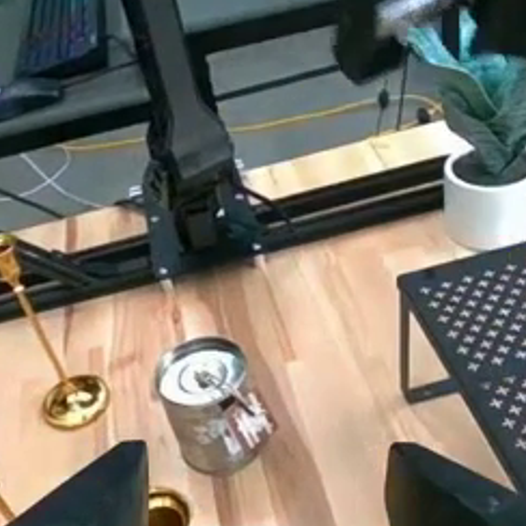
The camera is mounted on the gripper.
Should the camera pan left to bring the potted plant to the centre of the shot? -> no
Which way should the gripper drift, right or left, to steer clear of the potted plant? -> left
